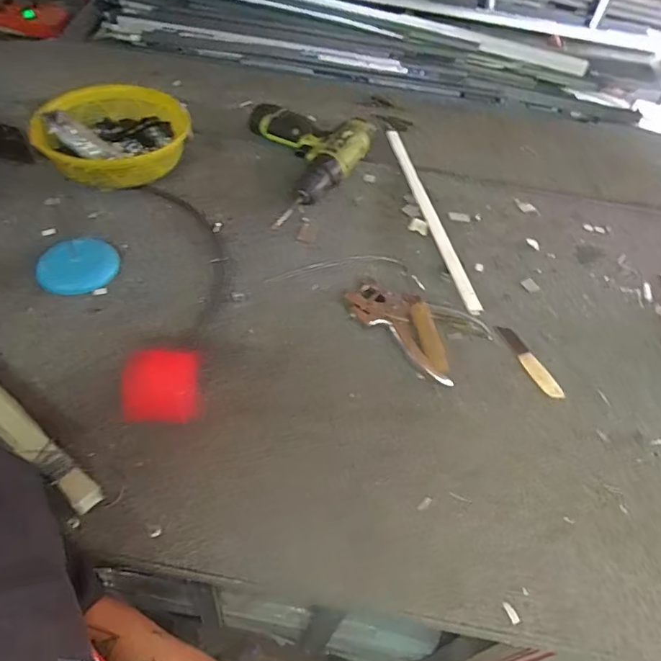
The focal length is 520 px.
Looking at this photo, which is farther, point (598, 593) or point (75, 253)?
point (75, 253)

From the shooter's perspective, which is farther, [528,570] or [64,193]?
[64,193]

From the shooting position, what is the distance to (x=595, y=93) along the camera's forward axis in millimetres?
1651

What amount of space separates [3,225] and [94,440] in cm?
29.8

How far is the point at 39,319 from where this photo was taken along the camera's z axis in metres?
0.52

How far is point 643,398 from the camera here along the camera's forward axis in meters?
0.55

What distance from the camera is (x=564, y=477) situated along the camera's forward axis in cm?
48.6

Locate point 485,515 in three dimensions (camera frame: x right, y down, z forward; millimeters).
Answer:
(136, 163, 454)

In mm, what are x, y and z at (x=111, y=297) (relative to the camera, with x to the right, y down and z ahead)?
(-235, -36, 555)

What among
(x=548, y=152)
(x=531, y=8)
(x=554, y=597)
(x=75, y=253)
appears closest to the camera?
(x=554, y=597)

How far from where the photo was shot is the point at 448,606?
1.324ft

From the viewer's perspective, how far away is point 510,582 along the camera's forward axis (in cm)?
41.9

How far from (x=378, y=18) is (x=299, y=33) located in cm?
27.3

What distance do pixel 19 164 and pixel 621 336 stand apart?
0.78 meters

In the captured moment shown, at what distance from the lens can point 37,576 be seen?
26.4 centimetres

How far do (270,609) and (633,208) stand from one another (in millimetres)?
798

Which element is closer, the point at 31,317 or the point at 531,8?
the point at 31,317

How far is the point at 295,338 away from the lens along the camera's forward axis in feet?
1.82

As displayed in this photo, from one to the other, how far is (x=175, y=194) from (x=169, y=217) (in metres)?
0.05

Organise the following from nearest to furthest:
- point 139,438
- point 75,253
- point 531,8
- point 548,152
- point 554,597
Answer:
point 554,597 < point 139,438 < point 75,253 < point 548,152 < point 531,8

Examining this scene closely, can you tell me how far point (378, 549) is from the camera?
42.3 centimetres

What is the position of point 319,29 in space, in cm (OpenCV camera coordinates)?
(-3.1, -84.4, 144.8)

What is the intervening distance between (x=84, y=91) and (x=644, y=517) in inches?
31.47
